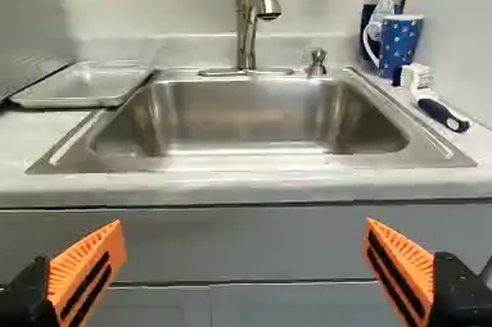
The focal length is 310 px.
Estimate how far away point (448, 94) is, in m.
0.585
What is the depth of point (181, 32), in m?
0.834
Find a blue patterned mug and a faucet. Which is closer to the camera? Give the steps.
Blue patterned mug: at (400, 28), depth: about 66.0 cm
Faucet: at (257, 5), depth: about 55.4 cm
Comparison: 55.4 < 66.0
Closer: faucet
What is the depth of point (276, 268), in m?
0.440
